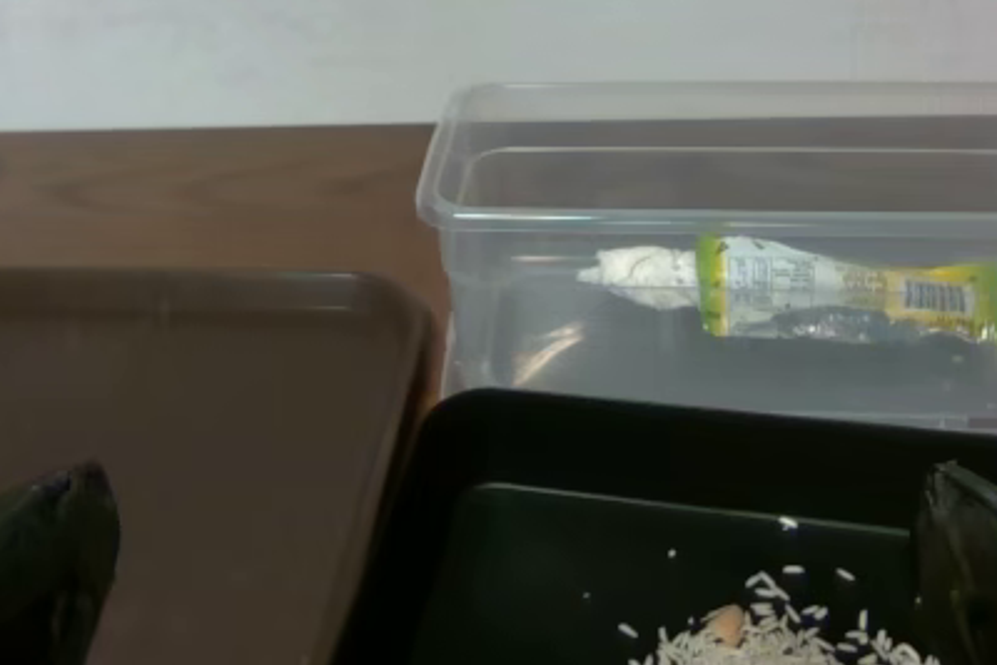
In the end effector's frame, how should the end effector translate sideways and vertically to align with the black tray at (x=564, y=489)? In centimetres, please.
Right: 2 cm; down: 14 cm
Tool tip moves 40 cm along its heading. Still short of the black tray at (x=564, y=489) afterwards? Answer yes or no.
No
